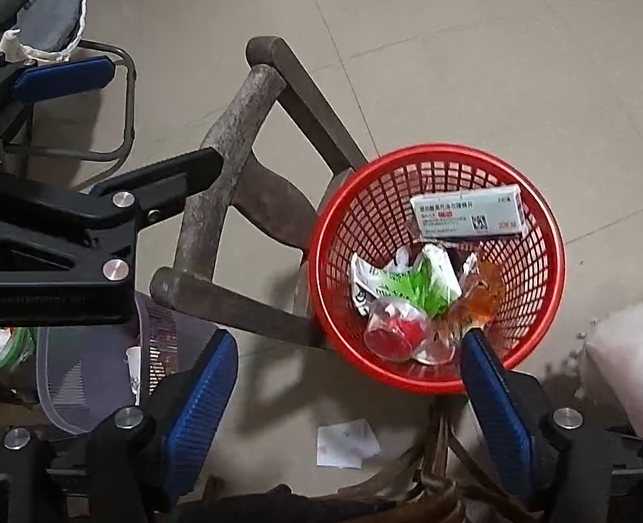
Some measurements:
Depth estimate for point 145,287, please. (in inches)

35.6

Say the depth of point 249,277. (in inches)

33.2

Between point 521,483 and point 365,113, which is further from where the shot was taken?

point 365,113

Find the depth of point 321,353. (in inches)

30.2

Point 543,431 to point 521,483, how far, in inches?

0.5

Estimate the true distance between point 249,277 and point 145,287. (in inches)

10.7

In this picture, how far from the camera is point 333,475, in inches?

27.7

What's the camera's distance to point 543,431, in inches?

2.8

